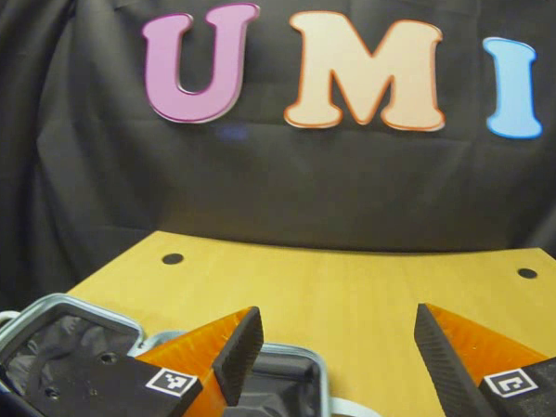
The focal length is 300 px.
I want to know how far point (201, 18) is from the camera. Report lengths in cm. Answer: 54.6 centimeters.
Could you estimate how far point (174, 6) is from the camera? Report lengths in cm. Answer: 54.4 centimeters.
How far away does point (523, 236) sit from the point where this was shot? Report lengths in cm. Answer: 59.8 centimeters.
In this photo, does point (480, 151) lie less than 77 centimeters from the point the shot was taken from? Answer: Yes.
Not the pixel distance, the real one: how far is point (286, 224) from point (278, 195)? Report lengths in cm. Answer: 8.2 centimeters.
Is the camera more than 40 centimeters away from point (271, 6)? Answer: Yes.
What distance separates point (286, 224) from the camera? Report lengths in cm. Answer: 69.9 centimeters.
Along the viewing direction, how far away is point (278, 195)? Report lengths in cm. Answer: 67.4 centimeters.
